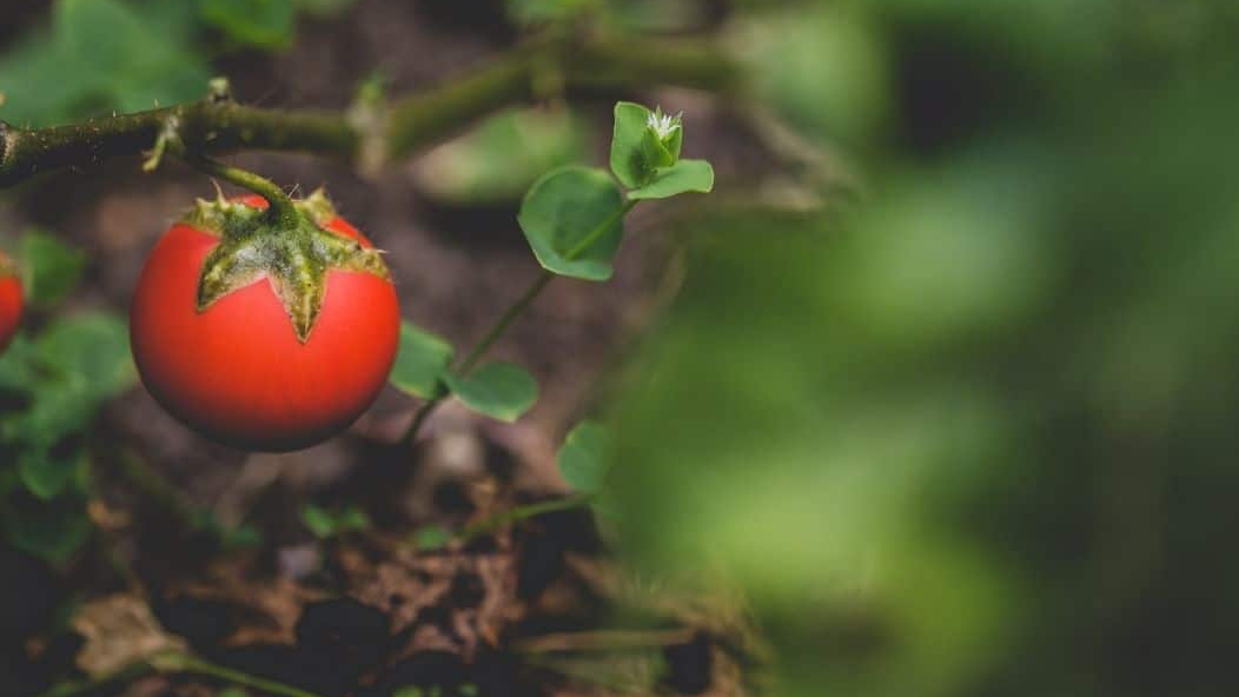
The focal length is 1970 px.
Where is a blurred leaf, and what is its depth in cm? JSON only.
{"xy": [87, 65], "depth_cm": 25.4}
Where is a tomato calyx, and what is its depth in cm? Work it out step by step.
Position in the image: (278, 252)
Endpoints: (180, 223), (388, 270)
Size in pixels = sqrt((388 - 180)^2 + (270 - 223)^2) = 213 px
Real size ≈ 2.1 cm
Depth = focal length * real size / size in pixels = 1970 * 2.1 / 213 = 19.4 cm
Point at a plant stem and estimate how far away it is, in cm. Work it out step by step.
Position in the image: (509, 319)
Endpoints: (399, 443), (625, 200)
Size in pixels = sqrt((625 - 399)^2 + (443 - 200)^2) = 332 px
Real size ≈ 3.5 cm
Depth = focal length * real size / size in pixels = 1970 * 3.5 / 332 = 20.8 cm
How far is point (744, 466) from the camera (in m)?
0.163
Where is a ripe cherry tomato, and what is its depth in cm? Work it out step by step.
Position in the image: (259, 346)
Endpoints: (130, 326), (389, 365)
Size in pixels = sqrt((389 - 130)^2 + (365 - 326)^2) = 262 px
Real size ≈ 2.5 cm
Depth = focal length * real size / size in pixels = 1970 * 2.5 / 262 = 18.8 cm
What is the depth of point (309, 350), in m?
0.189
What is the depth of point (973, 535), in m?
0.166
